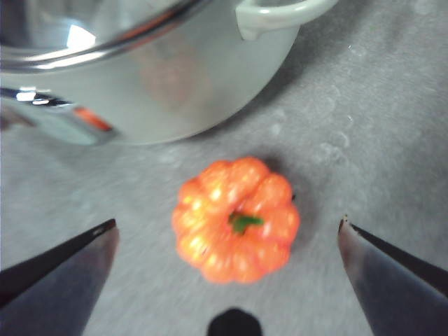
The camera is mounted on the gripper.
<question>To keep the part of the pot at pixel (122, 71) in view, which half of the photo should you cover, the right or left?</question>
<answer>Right</answer>
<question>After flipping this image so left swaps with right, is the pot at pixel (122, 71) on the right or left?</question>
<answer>Right</answer>
